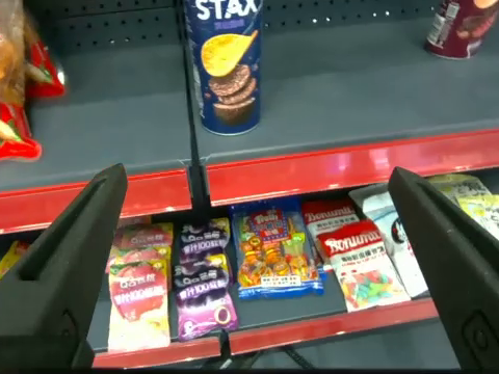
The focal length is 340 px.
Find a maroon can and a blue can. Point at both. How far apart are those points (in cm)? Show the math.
Maroon can: at (465, 19), depth: about 42.0 cm
Blue can: at (225, 24), depth: about 27.6 cm
Gap across the image: about 30.3 cm
Depth gap = 42.0 - 27.6 = 14.4 cm
Total distance = sqrt(gap across the image^2 + depth gap^2) = sqrt(30.3^2 + 14.4^2) = 33.5 cm
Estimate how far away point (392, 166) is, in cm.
34.3
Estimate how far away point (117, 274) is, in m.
0.678
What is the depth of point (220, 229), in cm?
76.0
